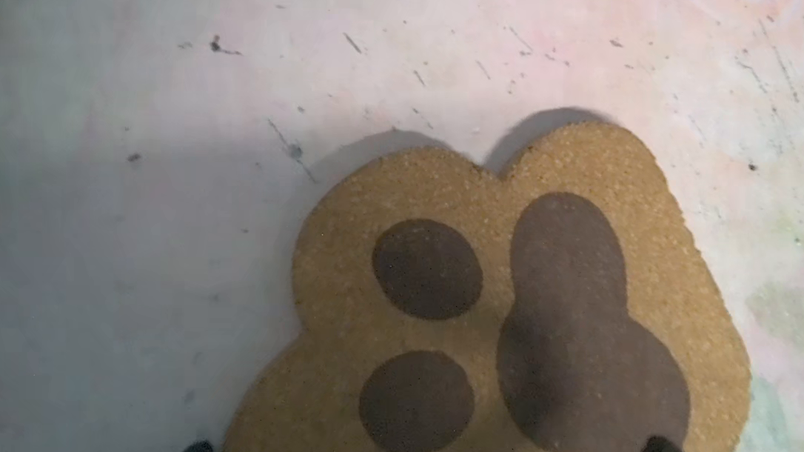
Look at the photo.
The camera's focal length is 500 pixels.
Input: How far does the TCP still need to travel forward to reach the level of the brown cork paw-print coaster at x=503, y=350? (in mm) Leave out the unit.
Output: 17
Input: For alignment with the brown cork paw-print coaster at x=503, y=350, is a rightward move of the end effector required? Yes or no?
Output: yes
